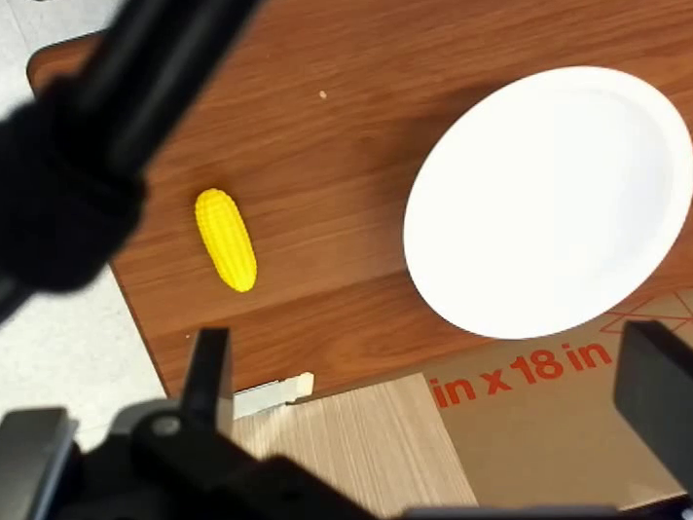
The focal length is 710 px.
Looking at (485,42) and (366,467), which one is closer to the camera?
(485,42)

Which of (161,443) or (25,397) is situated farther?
(25,397)

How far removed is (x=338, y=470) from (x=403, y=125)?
0.943ft

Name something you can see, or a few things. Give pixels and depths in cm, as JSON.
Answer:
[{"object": "basin", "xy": [549, 210], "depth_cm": 58.7}, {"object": "cob", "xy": [228, 240], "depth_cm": 52.0}]

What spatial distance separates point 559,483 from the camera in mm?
565

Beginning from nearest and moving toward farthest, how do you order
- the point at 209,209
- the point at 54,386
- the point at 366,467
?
the point at 209,209 → the point at 366,467 → the point at 54,386

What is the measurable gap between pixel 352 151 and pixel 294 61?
8.2cm

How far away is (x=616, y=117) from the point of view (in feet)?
1.711

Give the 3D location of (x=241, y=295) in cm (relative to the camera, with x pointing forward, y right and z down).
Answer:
(59.3, -8.8, 3.0)

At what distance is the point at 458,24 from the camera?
51.4 cm

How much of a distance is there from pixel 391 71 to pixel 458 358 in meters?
0.279

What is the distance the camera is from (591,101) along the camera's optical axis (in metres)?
0.513

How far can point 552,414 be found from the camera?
0.610 metres

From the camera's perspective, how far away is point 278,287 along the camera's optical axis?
1.957 ft

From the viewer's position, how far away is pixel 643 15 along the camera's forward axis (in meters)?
0.537

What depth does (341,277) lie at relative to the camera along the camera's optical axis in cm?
60.2

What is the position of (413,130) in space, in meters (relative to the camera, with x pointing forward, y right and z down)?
(0.548, 0.050, -0.099)

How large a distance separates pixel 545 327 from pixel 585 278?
0.170 ft
